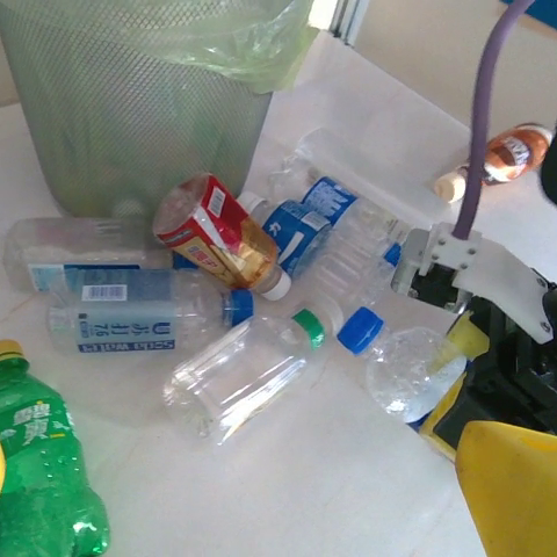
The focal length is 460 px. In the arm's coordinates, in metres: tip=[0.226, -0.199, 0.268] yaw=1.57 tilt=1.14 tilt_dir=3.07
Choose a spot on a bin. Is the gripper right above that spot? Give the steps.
Bin: at (139, 116)
Going straight down, the gripper lands: below the image
Error right in the image ≈ -0.047 m
Error up in the image ≈ 0.261 m
Image right, in the arm's axes = (cos(yaw), sin(yaw)) = (cos(1.57), sin(1.57)) = (0.001, 1.000)
Image up, in the arm's axes = (-sin(yaw), cos(yaw)) = (-1.000, 0.001)
Move = error right · image right + error up · image up = -0.047 · (0.001, 1.000) + 0.261 · (-1.000, 0.001) = (-0.261, -0.047) m
New position = tip + move = (0.226, -0.199) + (-0.261, -0.047) = (-0.035, -0.246) m
Length of the move = √((-0.261)² + (-0.047)²) = 0.265 m
Lined up (within 0.02 m)? 0.265 ≥ 0.02, so no
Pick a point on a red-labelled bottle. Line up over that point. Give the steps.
Red-labelled bottle: at (215, 232)
Going straight down, the gripper lands: below the image
Error right in the image ≈ 0.014 m
Error up in the image ≈ 0.213 m
Image right, in the arm's axes = (cos(yaw), sin(yaw)) = (cos(1.57), sin(1.57)) = (0.001, 1.000)
Image up, in the arm's axes = (-sin(yaw), cos(yaw)) = (-1.000, 0.001)
Move = error right · image right + error up · image up = 0.014 · (0.001, 1.000) + 0.213 · (-1.000, 0.001) = (-0.213, 0.014) m
New position = tip + move = (0.226, -0.199) + (-0.213, 0.014) = (0.013, -0.185) m
Length of the move = √((-0.213)² + 0.014²) = 0.213 m
Lined up already (within 0.02 m)? 0.213 ≥ 0.02, so no
